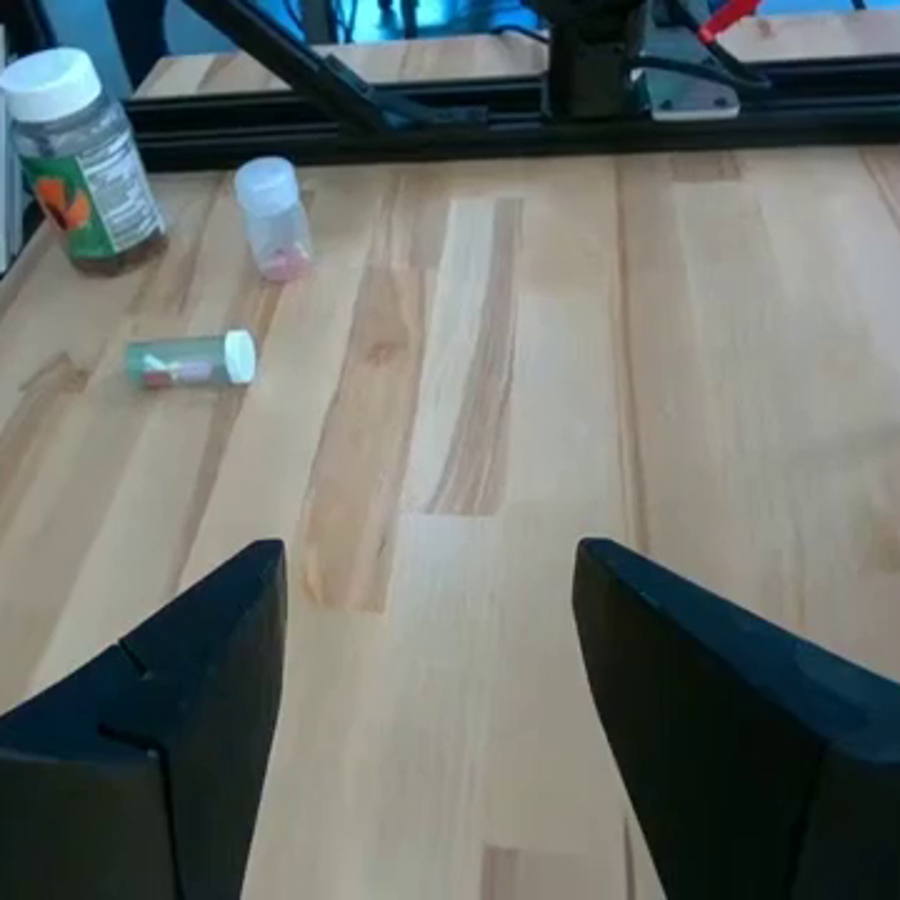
Are my finger tips less than 0.7 metres off from the white cap at (53, 78)?
[A] No
[B] Yes
B
Lateral offset, tool tip to the small vial at (263, 183)?
[A] left 0.068 metres
[B] right 0.068 metres
A
In the end effector frame, what up/down move lines me up with the small vial at (263, 183)?
[A] up 0.032 metres
[B] down 0.032 metres
A
How far forward is the small vial at (263, 183), measured from the fingertips along where the gripper points?
[A] 0.073 metres
[B] 0.123 metres
[C] 0.206 metres
[D] 0.348 metres
D
